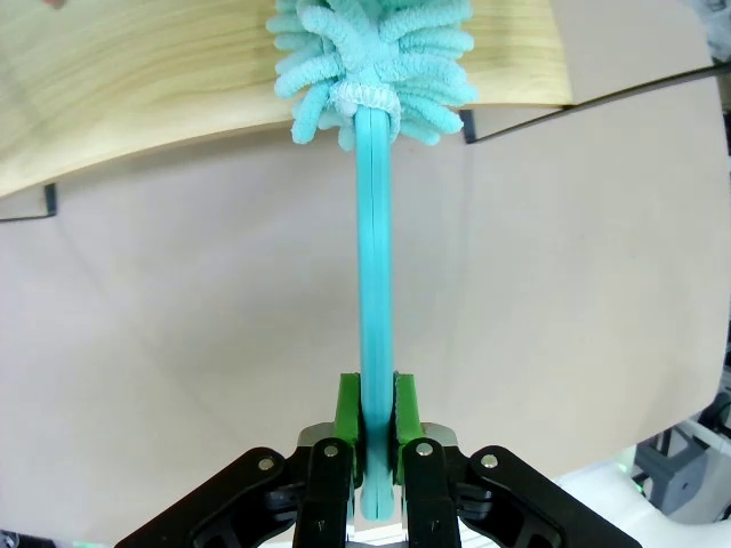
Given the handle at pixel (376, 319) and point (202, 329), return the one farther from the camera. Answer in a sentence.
Of the pair the handle at pixel (376, 319) and point (202, 329), the one farther out is point (202, 329).
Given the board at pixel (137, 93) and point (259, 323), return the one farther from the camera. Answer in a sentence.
Of the pair the board at pixel (137, 93) and point (259, 323), the one farther out is point (259, 323).
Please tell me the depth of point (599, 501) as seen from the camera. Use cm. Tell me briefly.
Point (599, 501) sits 52.4 cm from the camera.
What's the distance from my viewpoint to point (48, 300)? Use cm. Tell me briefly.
Measured from the camera, point (48, 300) is 31.9 cm away.
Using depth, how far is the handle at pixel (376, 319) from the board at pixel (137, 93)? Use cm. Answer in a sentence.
The handle at pixel (376, 319) and the board at pixel (137, 93) sit about 15.9 cm from each other.
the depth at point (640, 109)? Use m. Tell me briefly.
Measured from the camera, point (640, 109) is 0.376 m away.
